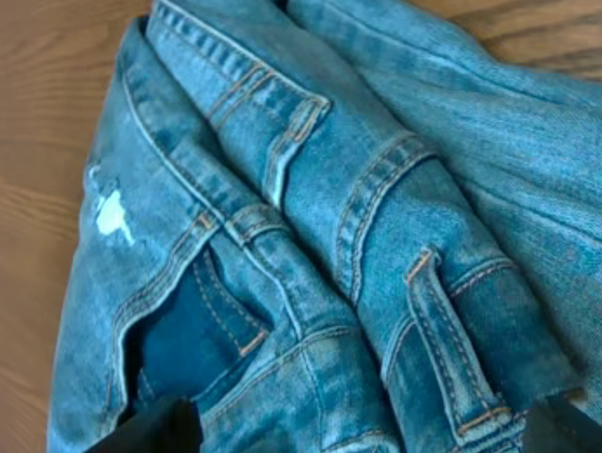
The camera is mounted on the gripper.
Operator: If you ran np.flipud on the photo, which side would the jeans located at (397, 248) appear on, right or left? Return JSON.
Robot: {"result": "right"}
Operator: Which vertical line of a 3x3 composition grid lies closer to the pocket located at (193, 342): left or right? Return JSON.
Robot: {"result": "left"}
